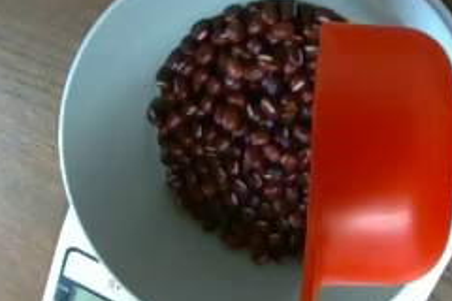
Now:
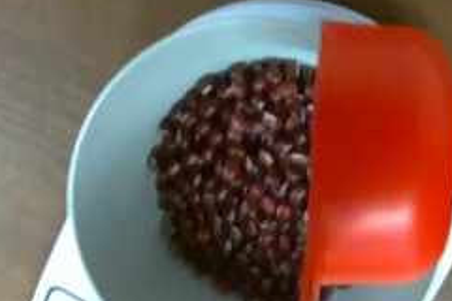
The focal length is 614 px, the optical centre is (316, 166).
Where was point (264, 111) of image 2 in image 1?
[261, 55]
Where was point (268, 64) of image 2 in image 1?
[263, 5]
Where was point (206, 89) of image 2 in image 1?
[200, 35]
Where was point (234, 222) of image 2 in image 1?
[238, 175]
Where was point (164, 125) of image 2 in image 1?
[161, 76]
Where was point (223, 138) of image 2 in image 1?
[221, 86]
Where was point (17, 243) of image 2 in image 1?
[38, 206]
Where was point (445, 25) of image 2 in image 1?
out of view
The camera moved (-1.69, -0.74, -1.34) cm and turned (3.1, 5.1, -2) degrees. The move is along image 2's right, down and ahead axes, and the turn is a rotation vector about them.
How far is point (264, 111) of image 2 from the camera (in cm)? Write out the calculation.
In image 1: (261, 55)
Lens distortion: small
Corrected for the turn = (261, 55) rotated by (-3.1, -5.1, 2) degrees = (209, 85)
Parallax in x = 209 - 264 = -55 px
Pixels from centre = 209 - 316 = -107 px
Depth = (focal length * move right - pixels from centre * move ahead) / parallax = (614 * (-1.69) - (-107) * (-1.34)) / (-55) = (-1037.66 - 143.38) / (-55) = -1181.04 / (-55) = 21.5 cm
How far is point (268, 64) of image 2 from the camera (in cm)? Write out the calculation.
In image 1: (263, 5)
Lens distortion: small
Corrected for the turn = (263, 5) rotated by (-3.1, -5.1, 2) degrees = (214, 36)
Parallax in x = 214 - 268 = -54 px
Pixels from centre = 214 - 316 = -102 px
Depth = (focal length * move right - pixels from centre * move ahead) / parallax = (614 * (-1.69) - (-102) * (-1.34)) / (-54) = (-1037.66 - 136.68) / (-54) = -1174.34 / (-54) = 21.7 cm
